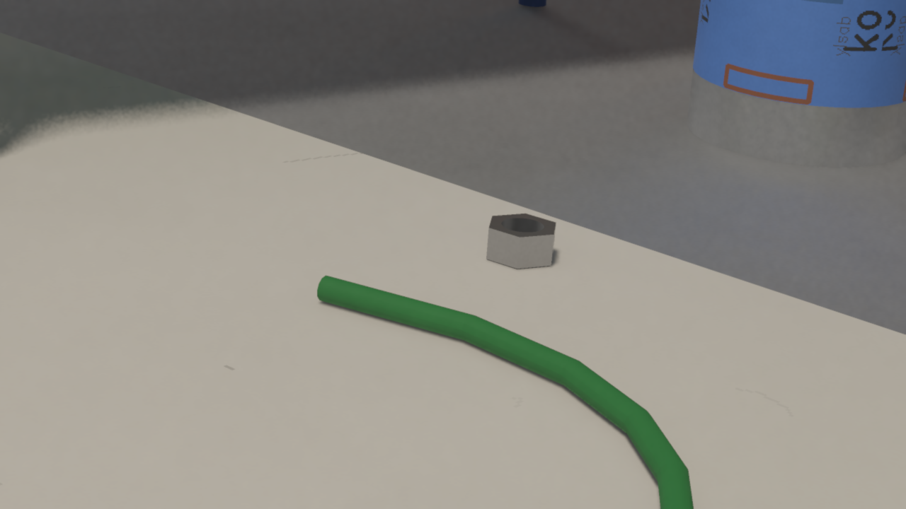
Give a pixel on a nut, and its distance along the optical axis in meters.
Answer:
(521, 241), 0.334 meters

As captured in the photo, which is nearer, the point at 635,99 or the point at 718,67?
the point at 718,67

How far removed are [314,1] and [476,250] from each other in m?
0.232

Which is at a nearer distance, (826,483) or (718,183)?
(826,483)

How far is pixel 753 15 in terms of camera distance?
1.357ft

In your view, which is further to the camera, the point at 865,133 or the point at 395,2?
the point at 395,2

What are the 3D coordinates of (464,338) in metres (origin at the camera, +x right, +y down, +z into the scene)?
(0.002, 0.015, 0.299)

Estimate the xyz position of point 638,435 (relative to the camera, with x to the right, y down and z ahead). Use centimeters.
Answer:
(2.8, 2.8, 26.2)

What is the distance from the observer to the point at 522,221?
0.344 meters

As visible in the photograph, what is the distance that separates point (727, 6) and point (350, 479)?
0.689 feet

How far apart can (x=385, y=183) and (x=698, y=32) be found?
0.337 ft

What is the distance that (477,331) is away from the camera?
0.972 ft

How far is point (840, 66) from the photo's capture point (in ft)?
1.347

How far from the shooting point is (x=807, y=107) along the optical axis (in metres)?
0.414

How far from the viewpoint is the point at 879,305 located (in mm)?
333

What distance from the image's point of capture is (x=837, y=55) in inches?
16.13

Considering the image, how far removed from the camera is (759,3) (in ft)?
1.351

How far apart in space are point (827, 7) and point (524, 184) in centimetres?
8.5
